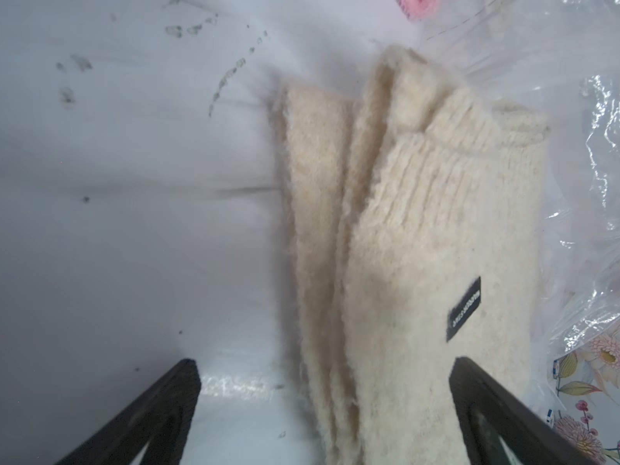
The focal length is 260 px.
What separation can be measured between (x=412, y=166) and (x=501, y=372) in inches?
8.01

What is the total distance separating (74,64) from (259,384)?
0.433 ft

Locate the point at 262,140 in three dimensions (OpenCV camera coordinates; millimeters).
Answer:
(-21, -40, 120)

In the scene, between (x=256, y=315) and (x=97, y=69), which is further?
(x=256, y=315)

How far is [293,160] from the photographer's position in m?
0.112

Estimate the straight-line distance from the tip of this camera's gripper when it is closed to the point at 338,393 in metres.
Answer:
0.029

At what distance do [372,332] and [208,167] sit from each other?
0.308 ft

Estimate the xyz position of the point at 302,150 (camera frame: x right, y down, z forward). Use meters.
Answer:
(-0.003, -0.033, 0.112)

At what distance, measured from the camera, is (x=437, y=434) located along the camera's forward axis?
0.146 meters

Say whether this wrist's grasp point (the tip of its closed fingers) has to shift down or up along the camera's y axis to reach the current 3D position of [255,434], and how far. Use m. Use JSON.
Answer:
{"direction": "down", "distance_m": 0.039}

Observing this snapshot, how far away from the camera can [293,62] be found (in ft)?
0.419

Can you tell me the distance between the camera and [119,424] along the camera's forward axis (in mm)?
69

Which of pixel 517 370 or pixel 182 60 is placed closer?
pixel 182 60

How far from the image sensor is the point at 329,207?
116mm

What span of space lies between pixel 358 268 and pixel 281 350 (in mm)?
60

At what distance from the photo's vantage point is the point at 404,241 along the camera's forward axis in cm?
10.8

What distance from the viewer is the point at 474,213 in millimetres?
127

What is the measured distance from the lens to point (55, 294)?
0.281ft

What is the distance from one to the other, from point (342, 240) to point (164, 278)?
69mm

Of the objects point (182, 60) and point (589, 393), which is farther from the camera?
point (589, 393)

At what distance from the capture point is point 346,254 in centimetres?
10.4

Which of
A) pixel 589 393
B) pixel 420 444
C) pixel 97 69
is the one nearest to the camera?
pixel 97 69

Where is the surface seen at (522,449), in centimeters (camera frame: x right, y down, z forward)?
(5.2, 4.9, 6.0)

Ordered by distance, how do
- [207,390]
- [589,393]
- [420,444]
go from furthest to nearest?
[589,393], [420,444], [207,390]

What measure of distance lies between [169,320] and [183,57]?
0.094 meters

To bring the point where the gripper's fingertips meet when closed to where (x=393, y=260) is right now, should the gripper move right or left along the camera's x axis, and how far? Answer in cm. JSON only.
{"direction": "right", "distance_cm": 2.9}

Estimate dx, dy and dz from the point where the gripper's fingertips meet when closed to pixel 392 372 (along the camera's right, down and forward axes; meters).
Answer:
(0.032, 0.012, 0.023)
